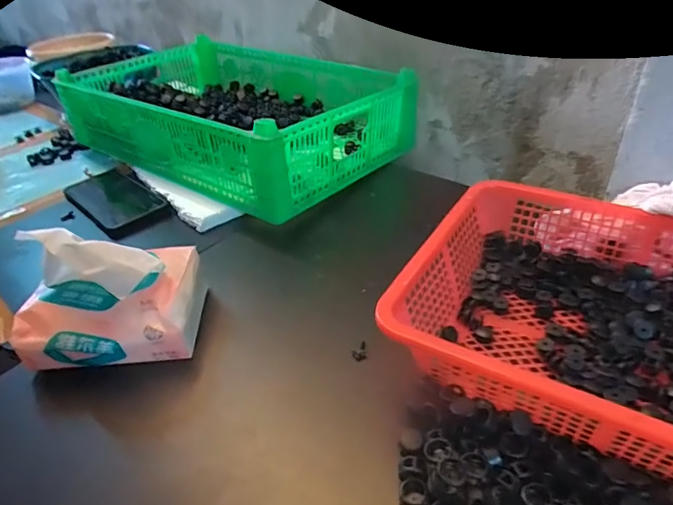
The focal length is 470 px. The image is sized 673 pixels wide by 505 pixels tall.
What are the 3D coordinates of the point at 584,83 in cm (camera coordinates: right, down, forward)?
(29.2, -19.9, 55.8)

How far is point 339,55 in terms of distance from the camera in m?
0.773

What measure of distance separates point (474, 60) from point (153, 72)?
572mm

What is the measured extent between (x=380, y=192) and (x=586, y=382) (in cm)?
34.6

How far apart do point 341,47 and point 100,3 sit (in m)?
0.775

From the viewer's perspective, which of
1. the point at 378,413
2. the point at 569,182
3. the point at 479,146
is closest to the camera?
the point at 378,413

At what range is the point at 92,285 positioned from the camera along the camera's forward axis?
0.375m

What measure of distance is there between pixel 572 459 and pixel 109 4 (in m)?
1.339

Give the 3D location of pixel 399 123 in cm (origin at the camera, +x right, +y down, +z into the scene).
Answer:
(8.7, -17.9, 65.8)

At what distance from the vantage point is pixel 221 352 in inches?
15.77

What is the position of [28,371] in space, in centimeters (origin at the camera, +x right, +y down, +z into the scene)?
(-25.5, 9.9, 39.3)

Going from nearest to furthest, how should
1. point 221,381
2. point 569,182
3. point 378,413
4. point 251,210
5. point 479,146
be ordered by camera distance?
point 378,413, point 221,381, point 251,210, point 569,182, point 479,146

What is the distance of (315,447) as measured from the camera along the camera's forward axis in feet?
1.063

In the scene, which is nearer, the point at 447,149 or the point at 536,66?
the point at 536,66

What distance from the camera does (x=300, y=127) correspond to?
1.662ft

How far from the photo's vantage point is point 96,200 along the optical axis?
0.697 m

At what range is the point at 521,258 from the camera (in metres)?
0.444

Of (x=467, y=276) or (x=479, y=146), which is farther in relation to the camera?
(x=479, y=146)

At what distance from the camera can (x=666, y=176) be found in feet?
1.494

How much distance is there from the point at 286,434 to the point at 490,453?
136mm

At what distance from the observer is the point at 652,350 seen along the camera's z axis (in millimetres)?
353

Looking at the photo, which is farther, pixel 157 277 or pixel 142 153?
pixel 142 153

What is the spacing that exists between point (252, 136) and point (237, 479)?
315mm
